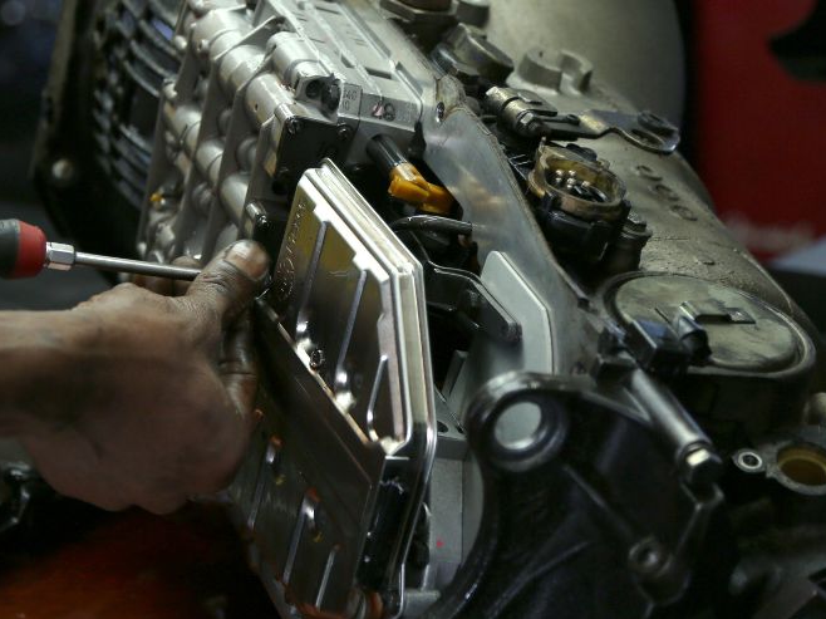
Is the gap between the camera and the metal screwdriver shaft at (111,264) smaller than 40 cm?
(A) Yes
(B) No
B
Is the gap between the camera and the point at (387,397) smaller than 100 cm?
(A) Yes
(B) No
A
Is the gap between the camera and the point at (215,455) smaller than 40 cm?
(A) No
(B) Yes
A
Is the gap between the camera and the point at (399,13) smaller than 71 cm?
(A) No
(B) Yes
A
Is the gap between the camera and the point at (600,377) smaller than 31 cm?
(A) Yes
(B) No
B
